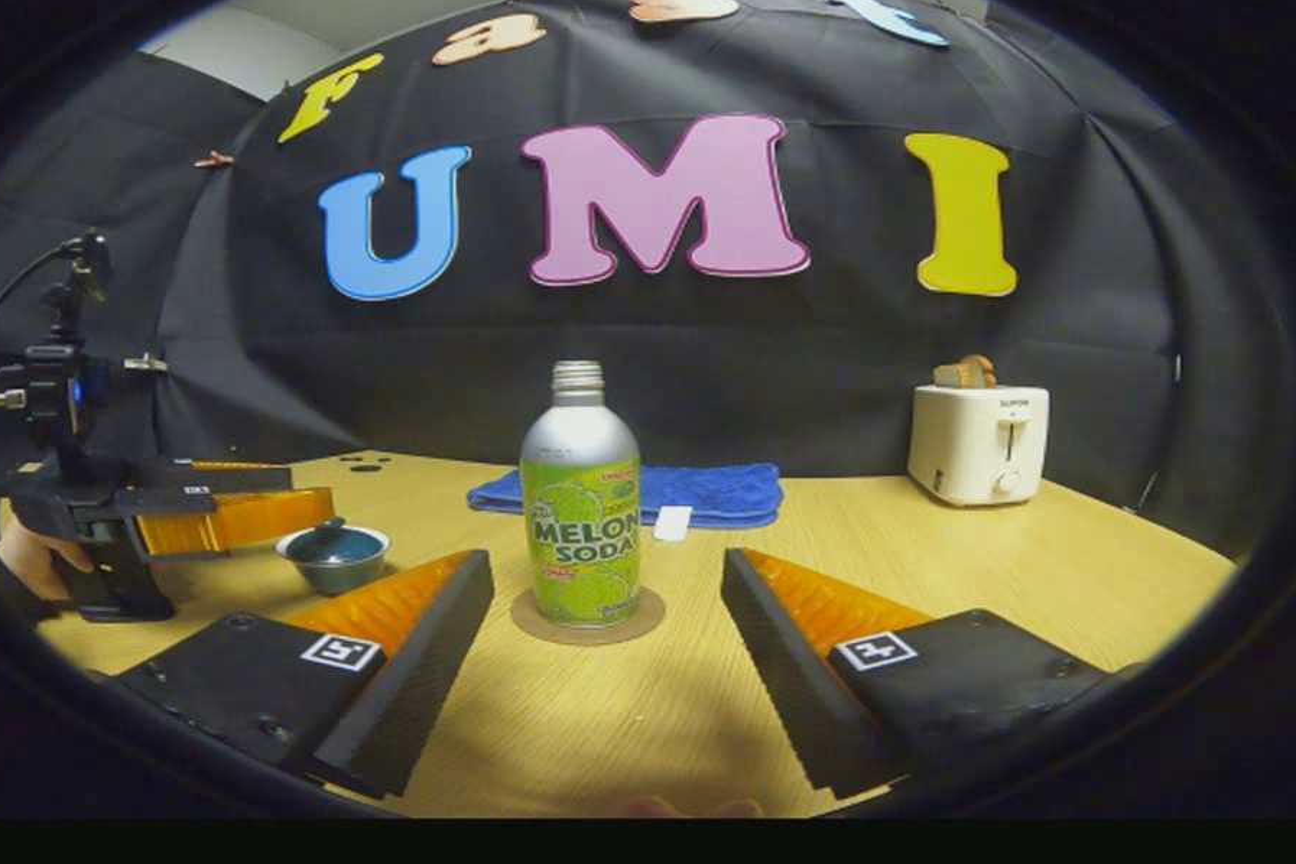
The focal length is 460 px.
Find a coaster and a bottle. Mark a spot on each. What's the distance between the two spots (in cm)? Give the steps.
Coaster: at (569, 634), depth: about 23.0 cm
Bottle: at (582, 504), depth: about 21.2 cm
Gap in the image plane: about 9.8 cm
Depth gap = 23.0 - 21.2 = 1.8 cm
Straight-line distance = sqrt(gap in the image plane^2 + depth gap^2) = sqrt(9.8^2 + 1.8^2) = 10.0 cm
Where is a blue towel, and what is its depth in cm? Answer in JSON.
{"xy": [737, 494], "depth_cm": 43.0}
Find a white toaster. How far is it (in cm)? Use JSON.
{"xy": [981, 425], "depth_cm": 33.2}
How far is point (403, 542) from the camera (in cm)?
36.2
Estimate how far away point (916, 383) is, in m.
0.485
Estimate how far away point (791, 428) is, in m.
0.540
